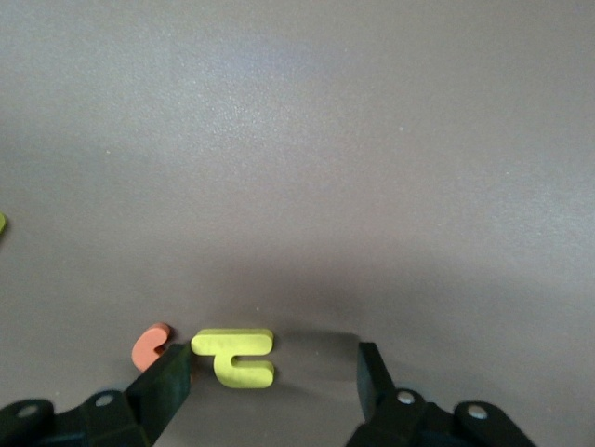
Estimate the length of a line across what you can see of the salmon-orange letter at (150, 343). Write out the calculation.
Actual span ≈ 2.0 cm
Edges: (134, 364), (167, 325)
Span in the image = √((167 - 134)² + (364 - 325)²) = 51 px
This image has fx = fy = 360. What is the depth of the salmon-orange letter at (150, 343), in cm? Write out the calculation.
Distance = focal length × actual span / span in the image = 360 × 2.0 / 51 = 14.1 cm
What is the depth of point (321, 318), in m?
0.15
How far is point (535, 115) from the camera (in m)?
0.15
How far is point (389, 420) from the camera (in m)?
0.10
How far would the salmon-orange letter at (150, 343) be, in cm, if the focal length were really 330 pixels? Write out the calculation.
Distance = focal length × actual span / span in the image = 330 × 2.0 / 51 = 12.9 cm
